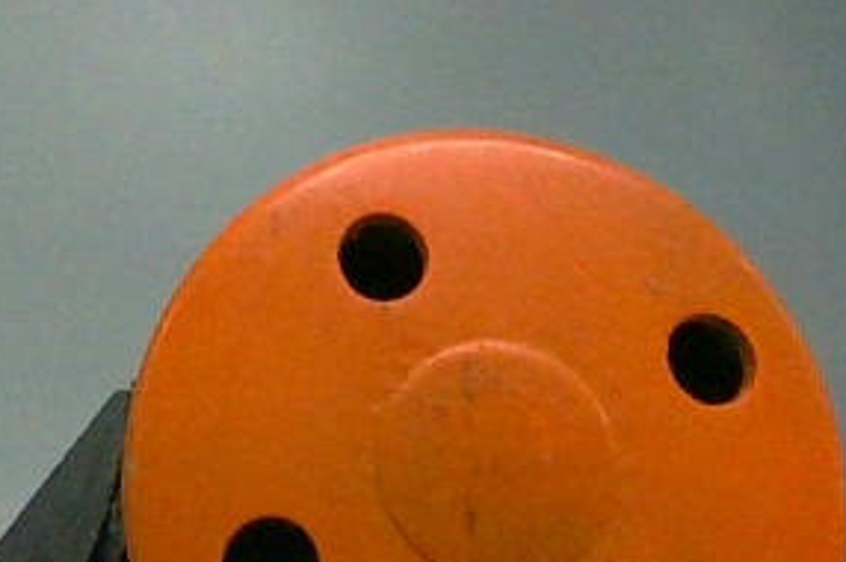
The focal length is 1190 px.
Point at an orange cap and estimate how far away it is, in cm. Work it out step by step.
Pixel: (489, 477)
Endpoints: (125, 464), (841, 464)
Apparent span = 841 − 125 = 716 px
Physical span ≈ 4.5 cm
Depth = focal length × physical span ÷ apparent span = 1190 × 4.5 ÷ 716 = 7.5 cm
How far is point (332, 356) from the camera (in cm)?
7.3
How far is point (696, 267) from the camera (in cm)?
7.5
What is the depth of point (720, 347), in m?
0.077
